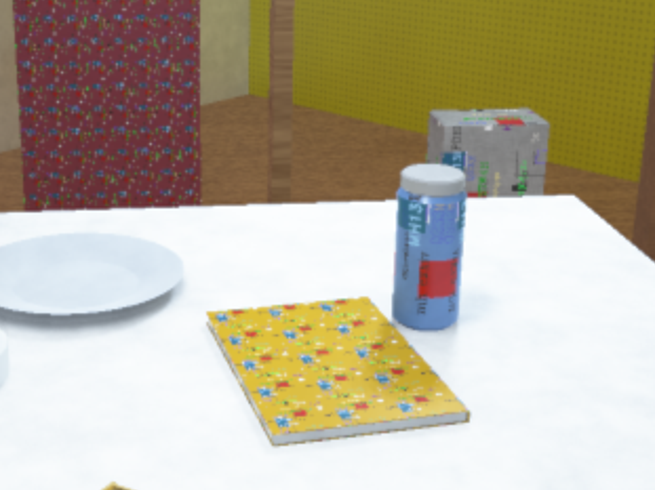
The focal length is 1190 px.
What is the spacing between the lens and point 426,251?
1.076 meters

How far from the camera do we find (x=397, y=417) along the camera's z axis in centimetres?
93.1

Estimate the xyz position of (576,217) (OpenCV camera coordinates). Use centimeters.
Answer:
(29.3, -3.3, 142.8)

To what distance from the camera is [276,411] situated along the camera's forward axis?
0.933 meters

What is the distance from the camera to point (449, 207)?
106.4cm

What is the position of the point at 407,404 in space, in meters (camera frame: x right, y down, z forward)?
(0.063, 0.127, 0.951)

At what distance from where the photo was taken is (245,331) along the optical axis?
107.0 cm

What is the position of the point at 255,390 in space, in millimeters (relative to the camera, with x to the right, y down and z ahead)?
(-58, 118, 964)

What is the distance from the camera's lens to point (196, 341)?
1071 millimetres

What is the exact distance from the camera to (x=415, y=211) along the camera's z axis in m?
1.067

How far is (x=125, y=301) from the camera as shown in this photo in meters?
1.121

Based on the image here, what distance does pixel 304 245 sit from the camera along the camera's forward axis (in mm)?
1313
